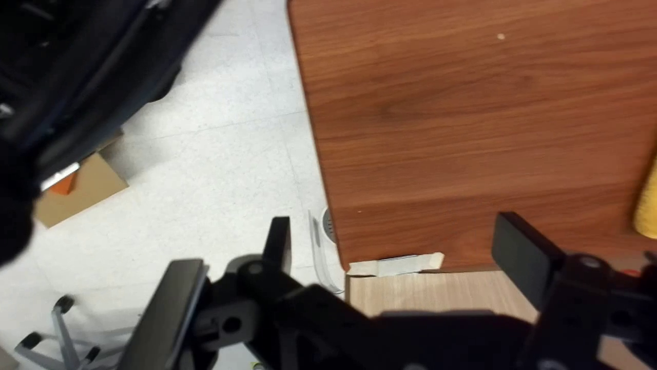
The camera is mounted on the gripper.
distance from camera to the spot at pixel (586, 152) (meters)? 0.389 meters from the camera.
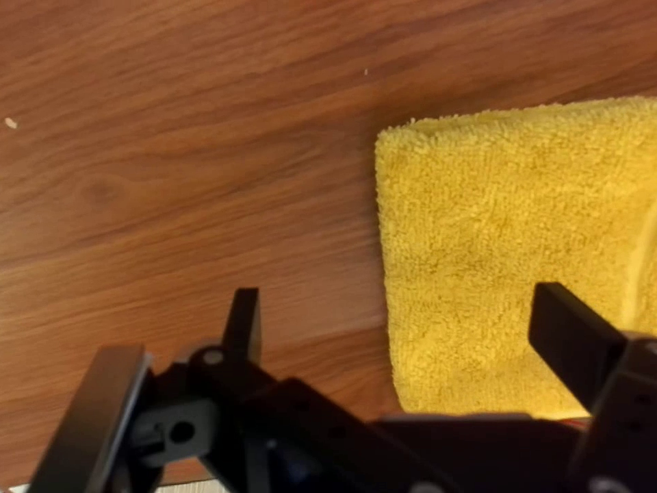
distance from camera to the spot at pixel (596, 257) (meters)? 0.244 meters from the camera.
